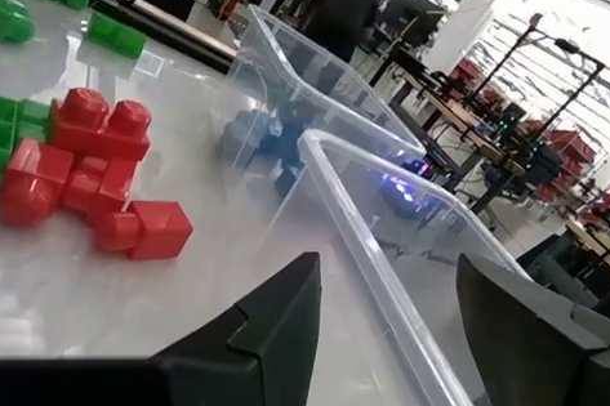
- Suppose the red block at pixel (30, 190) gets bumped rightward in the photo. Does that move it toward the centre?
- Yes
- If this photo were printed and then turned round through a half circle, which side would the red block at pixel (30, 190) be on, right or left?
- Right
